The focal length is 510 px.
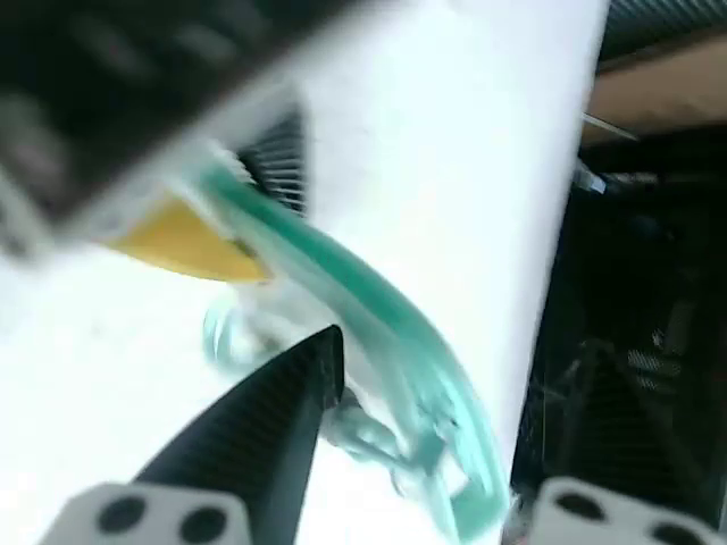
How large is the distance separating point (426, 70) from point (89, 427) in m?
0.336

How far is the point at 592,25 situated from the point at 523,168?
174 mm

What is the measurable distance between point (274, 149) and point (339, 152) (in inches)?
7.84

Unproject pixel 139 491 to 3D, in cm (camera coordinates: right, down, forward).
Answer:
(-3.6, 3.3, 7.8)

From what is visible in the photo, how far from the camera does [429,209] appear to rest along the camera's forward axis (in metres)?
0.426

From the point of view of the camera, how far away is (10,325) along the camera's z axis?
10.12 inches

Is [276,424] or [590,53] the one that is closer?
[276,424]

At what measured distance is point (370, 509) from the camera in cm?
43.0

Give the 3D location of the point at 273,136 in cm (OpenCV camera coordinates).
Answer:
(-3.3, -4.4, 16.6)

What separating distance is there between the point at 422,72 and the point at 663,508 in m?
0.375

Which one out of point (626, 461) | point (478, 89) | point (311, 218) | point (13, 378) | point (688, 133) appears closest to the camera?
point (626, 461)

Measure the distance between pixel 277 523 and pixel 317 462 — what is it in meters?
0.319

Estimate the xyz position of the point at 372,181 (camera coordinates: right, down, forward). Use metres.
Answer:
(-0.003, -0.069, 0.385)

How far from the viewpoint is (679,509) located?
7.8 cm

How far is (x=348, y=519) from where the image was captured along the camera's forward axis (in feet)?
1.364

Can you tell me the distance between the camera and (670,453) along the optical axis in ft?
0.296

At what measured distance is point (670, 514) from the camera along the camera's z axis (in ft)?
0.248

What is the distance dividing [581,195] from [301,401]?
0.745 metres

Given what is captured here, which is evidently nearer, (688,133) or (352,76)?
(352,76)

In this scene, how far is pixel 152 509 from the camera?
0.074 metres

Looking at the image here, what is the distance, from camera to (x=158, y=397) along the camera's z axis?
1.012 feet

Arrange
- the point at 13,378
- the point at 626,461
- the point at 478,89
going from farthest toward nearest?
the point at 478,89 > the point at 13,378 > the point at 626,461

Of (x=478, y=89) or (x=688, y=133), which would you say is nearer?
(x=478, y=89)
